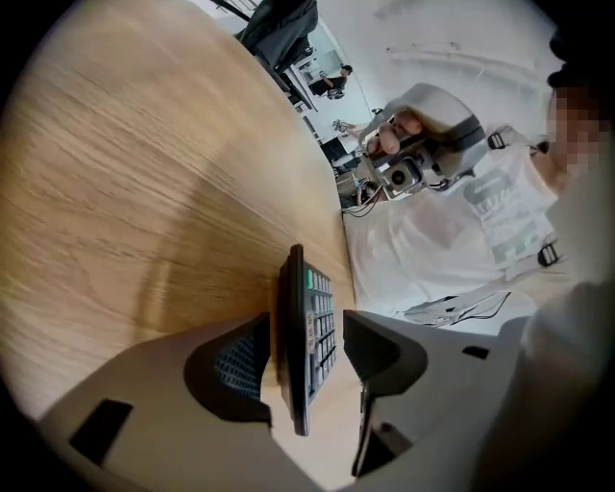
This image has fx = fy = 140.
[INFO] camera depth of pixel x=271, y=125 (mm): 211
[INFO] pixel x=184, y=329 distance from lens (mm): 72
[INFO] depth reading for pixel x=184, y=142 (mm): 82
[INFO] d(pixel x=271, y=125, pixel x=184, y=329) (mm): 301
